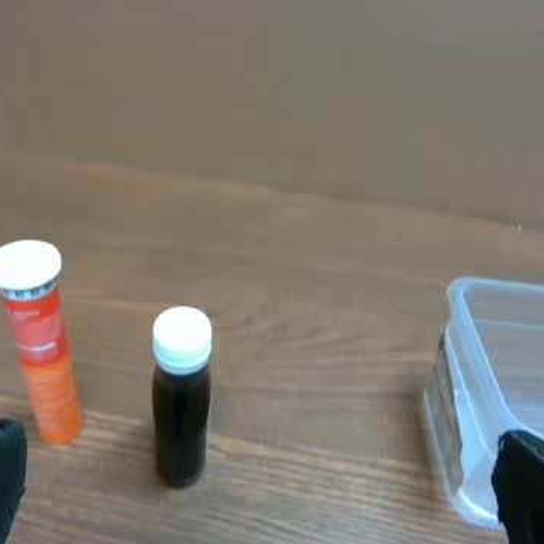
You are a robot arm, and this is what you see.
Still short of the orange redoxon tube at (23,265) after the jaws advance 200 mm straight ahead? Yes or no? No.
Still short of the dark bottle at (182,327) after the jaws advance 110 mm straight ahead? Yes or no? Yes.
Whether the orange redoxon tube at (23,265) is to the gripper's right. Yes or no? No.
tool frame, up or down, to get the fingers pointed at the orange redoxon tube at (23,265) Down.
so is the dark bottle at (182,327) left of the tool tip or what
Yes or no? Yes.
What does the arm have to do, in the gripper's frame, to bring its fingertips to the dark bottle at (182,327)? Left 39 mm, down 61 mm and forward 140 mm.
